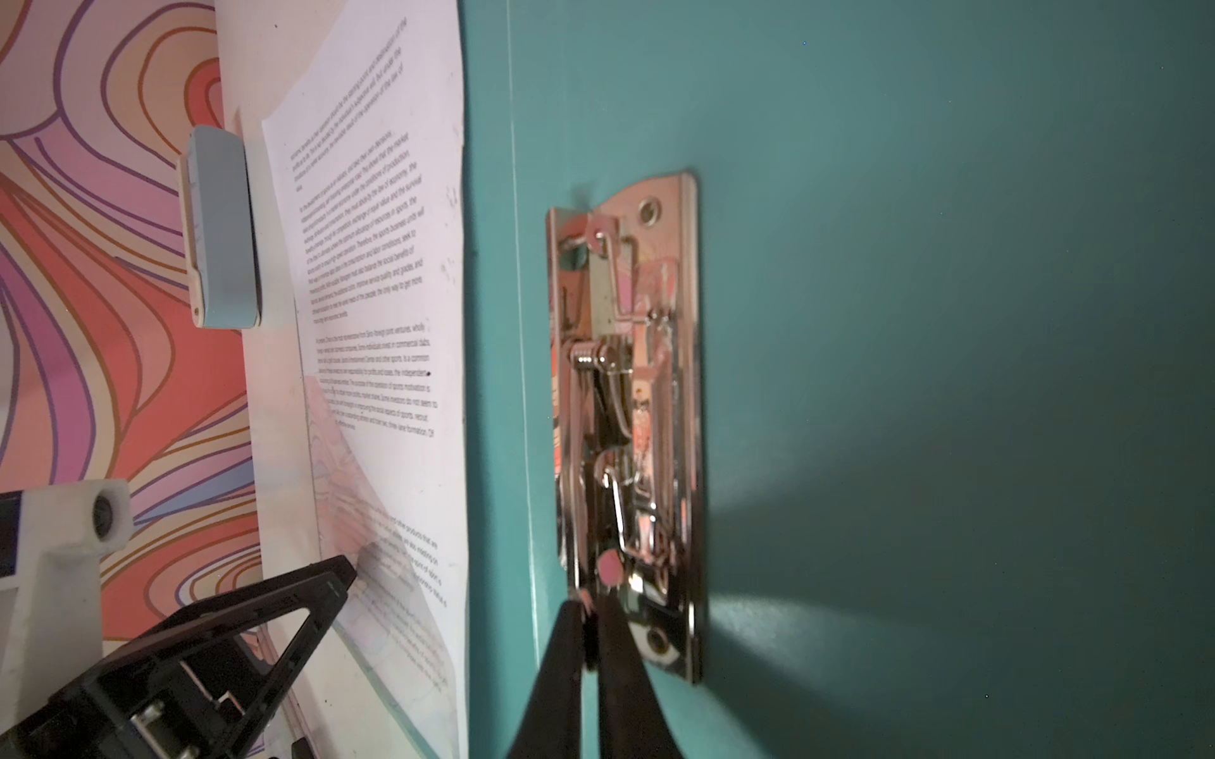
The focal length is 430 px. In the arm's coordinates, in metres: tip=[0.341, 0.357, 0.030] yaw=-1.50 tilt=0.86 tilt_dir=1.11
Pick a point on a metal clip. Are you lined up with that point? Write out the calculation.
Metal clip: at (622, 251)
Spot straight below the gripper: (620, 595)
Offset right in the image ≈ 0.004 m
Offset up in the image ≈ 0.077 m
Image right, in the arm's axes = (cos(yaw), sin(yaw)) = (cos(-1.50), sin(-1.50)) = (0.071, -0.997)
Image up, in the arm's axes = (-sin(yaw), cos(yaw)) = (0.997, 0.071)
Move = offset right · image right + offset up · image up = 0.004 · (0.071, -0.997) + 0.077 · (0.997, 0.071) = (0.077, 0.001) m
New position = tip + move = (0.341, 0.357) + (0.077, 0.001) = (0.418, 0.358) m
Distance to move = √(0.077² + 0.001²) = 0.077 m
Lined up (within 0.02 m)? 0.077 ≥ 0.02, so no
